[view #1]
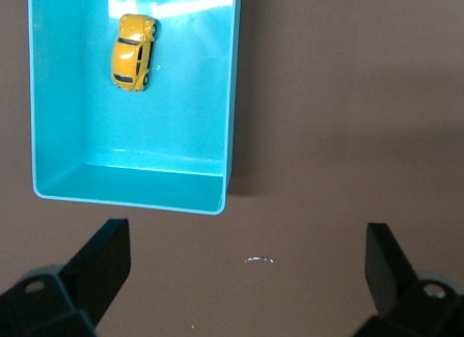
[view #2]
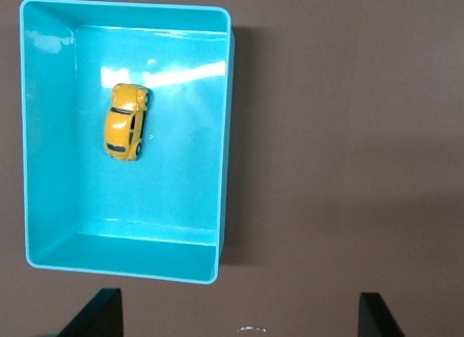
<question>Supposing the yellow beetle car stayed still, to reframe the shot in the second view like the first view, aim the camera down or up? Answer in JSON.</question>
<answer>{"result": "down"}</answer>
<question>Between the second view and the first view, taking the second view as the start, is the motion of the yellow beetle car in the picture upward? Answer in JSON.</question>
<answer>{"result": "yes"}</answer>
